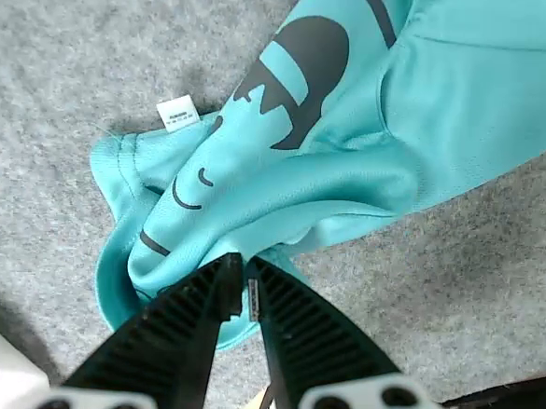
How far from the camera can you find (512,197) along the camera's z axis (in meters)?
0.21

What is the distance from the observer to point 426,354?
0.26m

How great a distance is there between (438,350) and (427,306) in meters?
0.04

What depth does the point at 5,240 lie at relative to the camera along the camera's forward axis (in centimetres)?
21.0

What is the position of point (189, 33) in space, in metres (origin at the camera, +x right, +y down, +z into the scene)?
(-0.034, -0.069, 0.168)

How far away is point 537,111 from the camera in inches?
6.71

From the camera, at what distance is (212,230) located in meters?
0.17

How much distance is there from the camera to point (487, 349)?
0.846ft

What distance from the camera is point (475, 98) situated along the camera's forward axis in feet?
0.55

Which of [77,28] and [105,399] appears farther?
[77,28]

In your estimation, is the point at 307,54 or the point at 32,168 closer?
the point at 307,54

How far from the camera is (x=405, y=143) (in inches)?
6.84

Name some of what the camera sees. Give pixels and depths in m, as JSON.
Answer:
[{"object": "teal shirt", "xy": [420, 89], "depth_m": 0.167}]

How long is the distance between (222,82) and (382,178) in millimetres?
77

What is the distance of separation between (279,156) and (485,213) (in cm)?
11.2

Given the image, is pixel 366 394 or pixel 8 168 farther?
pixel 8 168

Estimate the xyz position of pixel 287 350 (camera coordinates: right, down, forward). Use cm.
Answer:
(0.3, 3.2, 9.4)
